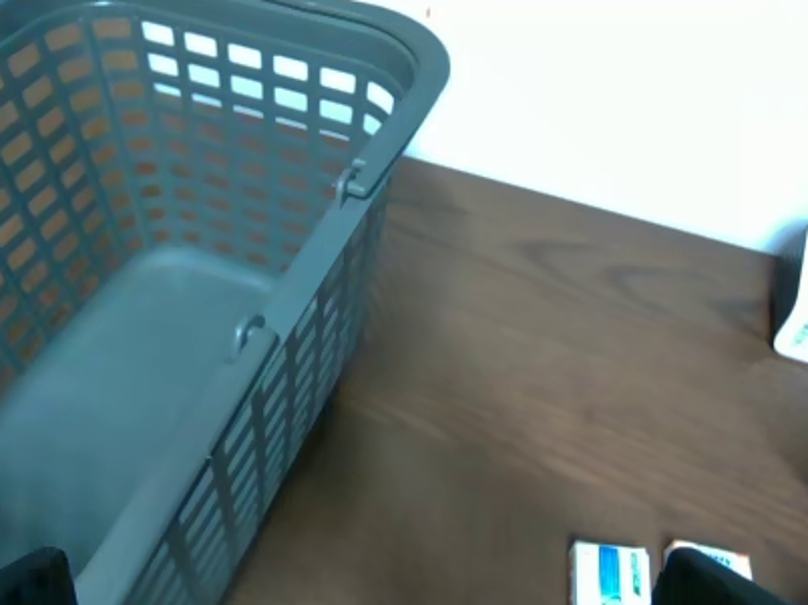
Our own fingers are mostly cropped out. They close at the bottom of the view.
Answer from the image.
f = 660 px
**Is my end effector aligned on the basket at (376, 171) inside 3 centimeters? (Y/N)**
Y

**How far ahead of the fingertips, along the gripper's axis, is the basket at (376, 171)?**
244 millimeters

